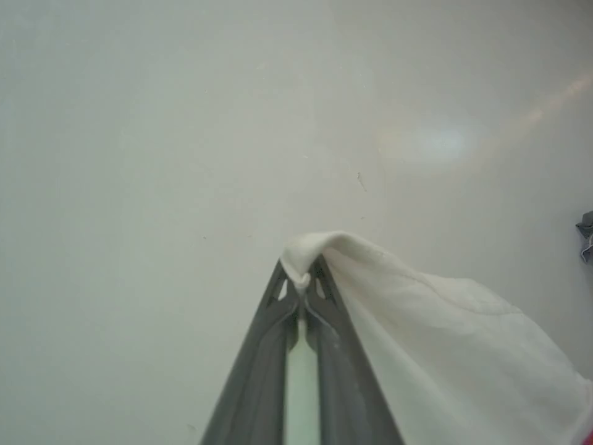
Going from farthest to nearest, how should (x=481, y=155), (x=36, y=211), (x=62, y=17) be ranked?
1. (x=481, y=155)
2. (x=62, y=17)
3. (x=36, y=211)

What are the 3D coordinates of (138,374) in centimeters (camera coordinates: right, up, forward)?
(-24.1, -23.1, 45.3)

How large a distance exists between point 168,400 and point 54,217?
13.15 inches

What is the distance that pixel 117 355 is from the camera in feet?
1.488

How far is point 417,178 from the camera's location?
29.15 inches

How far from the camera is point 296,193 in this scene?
24.55 inches

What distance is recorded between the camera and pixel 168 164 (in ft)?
1.827

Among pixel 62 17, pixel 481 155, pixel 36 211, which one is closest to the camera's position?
pixel 36 211

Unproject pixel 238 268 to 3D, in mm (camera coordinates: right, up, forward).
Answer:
(-103, -83, 542)

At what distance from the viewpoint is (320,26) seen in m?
0.794

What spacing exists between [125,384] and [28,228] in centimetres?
28.3

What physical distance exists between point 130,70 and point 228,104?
0.613ft

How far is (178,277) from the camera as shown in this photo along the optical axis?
51.0 centimetres

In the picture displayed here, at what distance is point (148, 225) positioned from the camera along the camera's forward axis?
1.692ft

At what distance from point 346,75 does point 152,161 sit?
508mm

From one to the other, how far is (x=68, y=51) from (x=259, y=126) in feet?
1.183

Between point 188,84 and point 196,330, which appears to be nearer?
point 196,330

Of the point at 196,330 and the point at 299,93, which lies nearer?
the point at 196,330

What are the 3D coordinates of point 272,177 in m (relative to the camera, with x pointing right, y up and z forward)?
(-0.049, 0.091, 0.617)

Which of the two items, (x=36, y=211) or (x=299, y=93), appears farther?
(x=299, y=93)

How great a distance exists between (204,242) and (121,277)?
138 mm

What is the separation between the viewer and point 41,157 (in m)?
0.493

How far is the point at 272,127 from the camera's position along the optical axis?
2.141ft
